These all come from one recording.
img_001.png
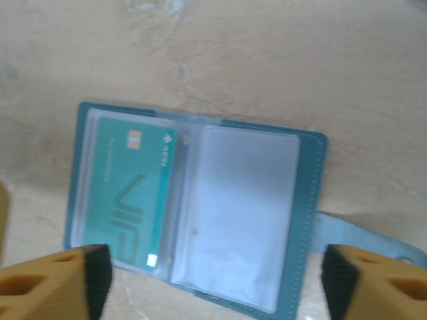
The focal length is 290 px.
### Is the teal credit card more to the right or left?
left

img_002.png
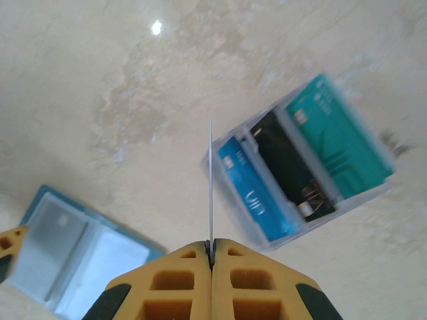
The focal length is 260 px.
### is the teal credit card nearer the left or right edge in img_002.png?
right

